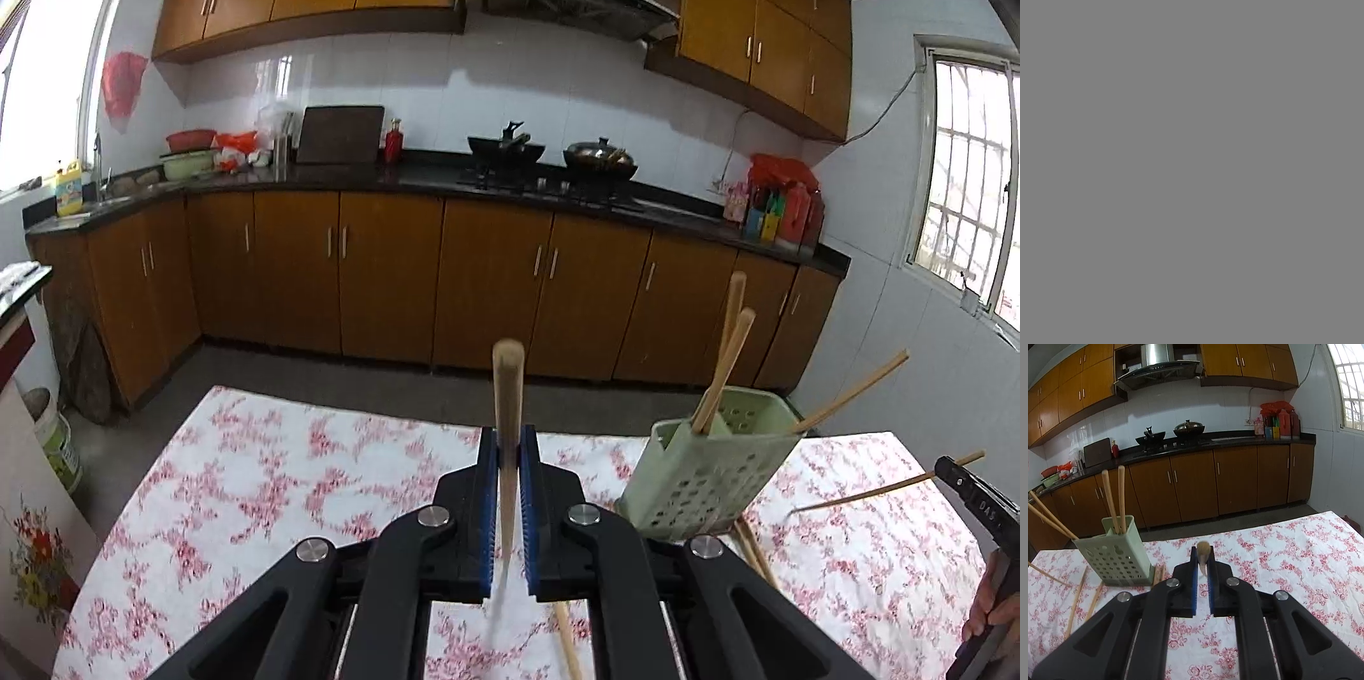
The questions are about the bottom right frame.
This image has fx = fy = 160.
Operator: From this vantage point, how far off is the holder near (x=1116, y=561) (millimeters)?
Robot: approximately 269 millimeters
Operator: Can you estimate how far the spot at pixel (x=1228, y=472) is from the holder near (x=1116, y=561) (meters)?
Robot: approximately 1.314 meters
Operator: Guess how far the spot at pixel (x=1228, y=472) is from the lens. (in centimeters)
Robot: approximately 141.1 centimeters
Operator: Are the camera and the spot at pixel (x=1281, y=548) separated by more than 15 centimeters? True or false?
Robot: true
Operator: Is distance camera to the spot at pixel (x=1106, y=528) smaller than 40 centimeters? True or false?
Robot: true
